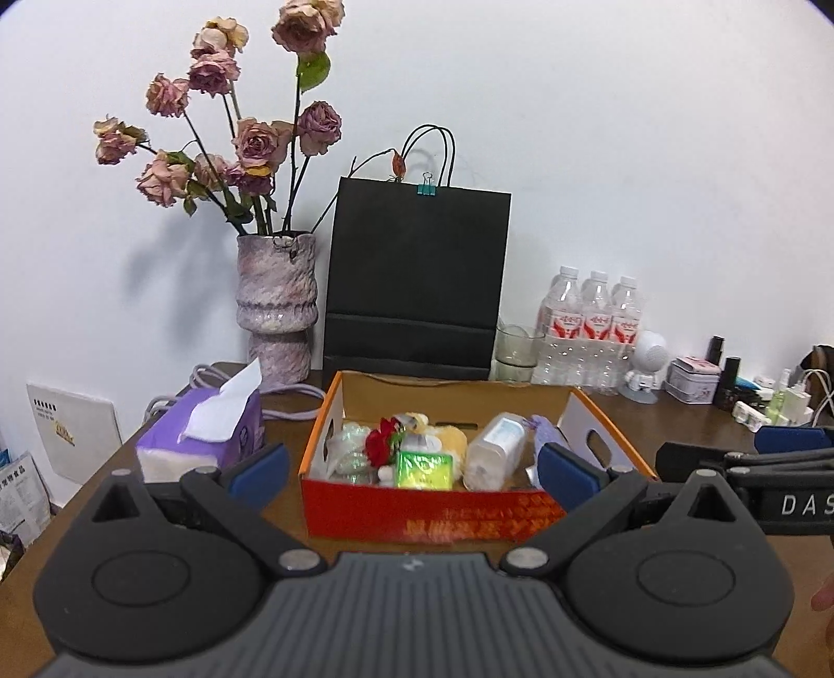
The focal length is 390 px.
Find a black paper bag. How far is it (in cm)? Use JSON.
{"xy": [415, 282], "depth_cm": 54.7}
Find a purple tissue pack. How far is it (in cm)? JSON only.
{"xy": [204, 436], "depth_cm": 30.7}
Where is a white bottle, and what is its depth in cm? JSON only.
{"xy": [495, 454], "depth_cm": 36.2}
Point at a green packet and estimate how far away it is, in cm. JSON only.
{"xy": [424, 470], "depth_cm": 32.0}
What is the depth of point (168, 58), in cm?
48.9
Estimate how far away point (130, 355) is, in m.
0.687
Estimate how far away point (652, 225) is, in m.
0.616
